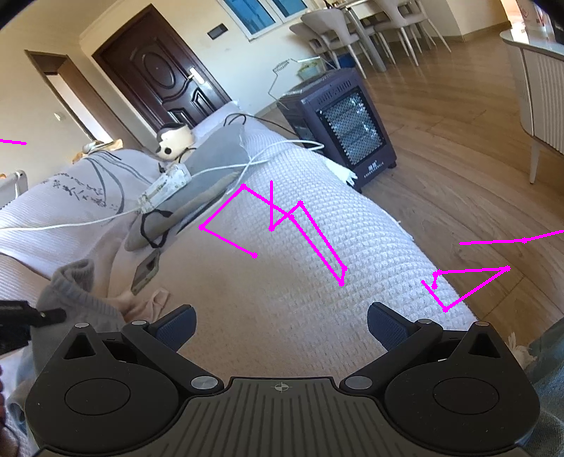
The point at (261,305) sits 9.9 inches from the camera.
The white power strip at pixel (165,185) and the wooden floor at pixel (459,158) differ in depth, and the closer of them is the white power strip.
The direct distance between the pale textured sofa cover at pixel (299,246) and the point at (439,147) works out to 35.8 inches.
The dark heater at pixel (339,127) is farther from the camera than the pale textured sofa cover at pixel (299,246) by 20.0 inches.
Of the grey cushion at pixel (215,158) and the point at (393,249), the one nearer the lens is the point at (393,249).
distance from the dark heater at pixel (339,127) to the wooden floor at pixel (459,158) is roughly 17.9 inches
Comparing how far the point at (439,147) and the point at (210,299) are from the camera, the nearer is the point at (210,299).
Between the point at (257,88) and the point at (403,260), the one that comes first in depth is the point at (403,260).
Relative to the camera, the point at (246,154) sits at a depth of 20.0 inches.
